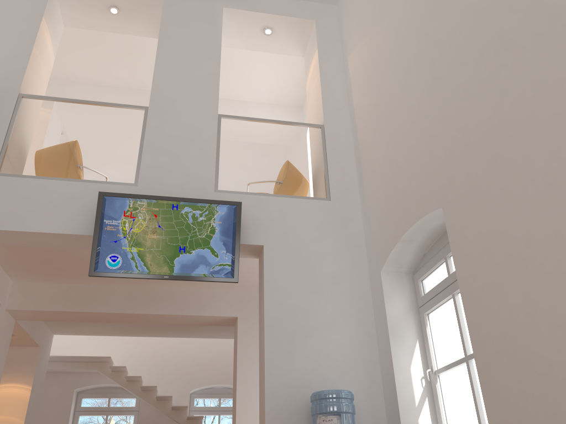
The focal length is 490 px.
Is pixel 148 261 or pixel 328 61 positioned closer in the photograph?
pixel 148 261

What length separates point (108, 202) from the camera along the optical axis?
4732 millimetres

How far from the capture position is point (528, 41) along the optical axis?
2866 millimetres

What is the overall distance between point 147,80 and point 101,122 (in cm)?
327

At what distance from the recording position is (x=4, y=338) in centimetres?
666

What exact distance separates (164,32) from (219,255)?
3262 millimetres

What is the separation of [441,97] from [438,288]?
1.67 m

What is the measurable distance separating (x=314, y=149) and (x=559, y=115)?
3.47m

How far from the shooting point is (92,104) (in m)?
5.58

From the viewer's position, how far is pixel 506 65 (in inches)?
121

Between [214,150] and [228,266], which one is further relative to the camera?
[214,150]

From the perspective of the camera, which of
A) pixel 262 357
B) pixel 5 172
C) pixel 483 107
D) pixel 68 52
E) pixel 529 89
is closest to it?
pixel 529 89

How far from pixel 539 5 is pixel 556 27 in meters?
0.23

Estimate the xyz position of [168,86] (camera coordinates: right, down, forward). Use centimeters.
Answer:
(-138, -150, 589)

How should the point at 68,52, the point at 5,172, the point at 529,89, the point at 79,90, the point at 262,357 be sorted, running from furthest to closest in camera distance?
the point at 79,90
the point at 68,52
the point at 5,172
the point at 262,357
the point at 529,89

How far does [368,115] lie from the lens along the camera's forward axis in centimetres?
551

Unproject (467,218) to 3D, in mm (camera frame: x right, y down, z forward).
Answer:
(1270, 48, 3378)

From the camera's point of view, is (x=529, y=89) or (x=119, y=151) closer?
(x=529, y=89)

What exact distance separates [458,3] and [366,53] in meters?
2.10

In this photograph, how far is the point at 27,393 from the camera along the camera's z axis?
26.2ft

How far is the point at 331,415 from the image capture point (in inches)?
157

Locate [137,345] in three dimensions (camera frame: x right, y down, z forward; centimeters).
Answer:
(-312, 286, 1051)

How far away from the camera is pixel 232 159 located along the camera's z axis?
5.58 metres
